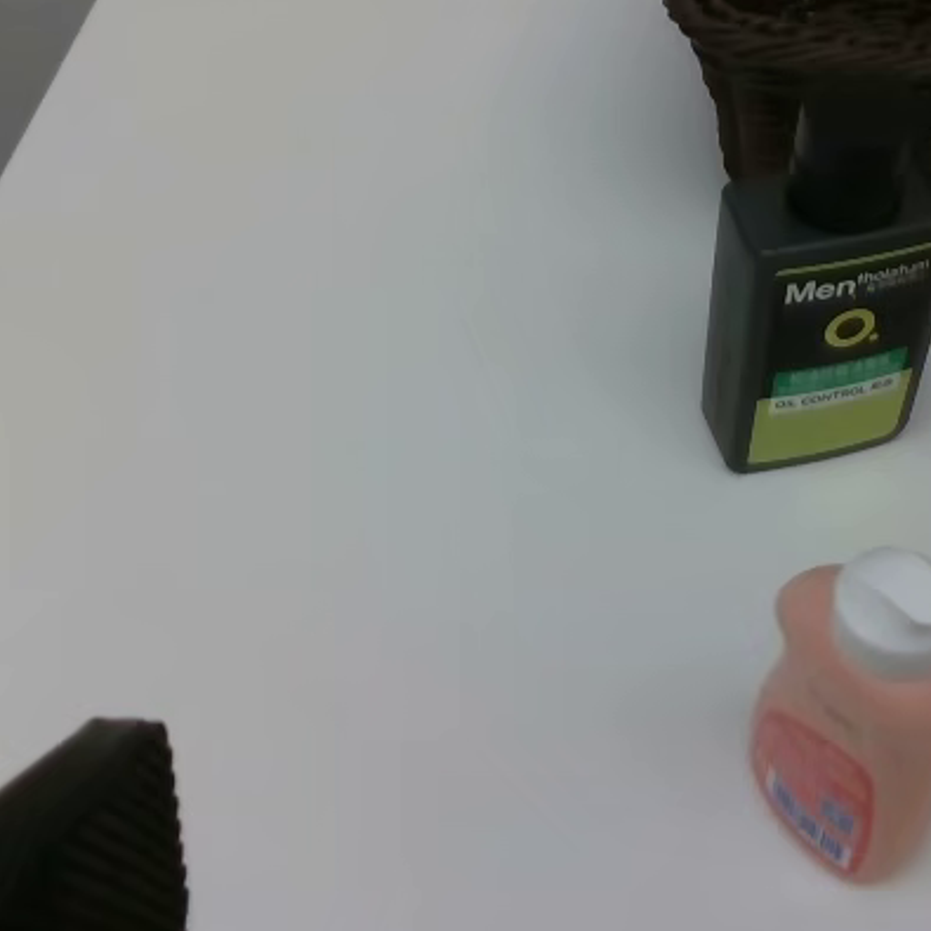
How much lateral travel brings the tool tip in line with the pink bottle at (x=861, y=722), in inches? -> Right 2.6 inches
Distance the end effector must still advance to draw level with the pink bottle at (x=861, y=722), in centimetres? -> Around 21.4 centimetres
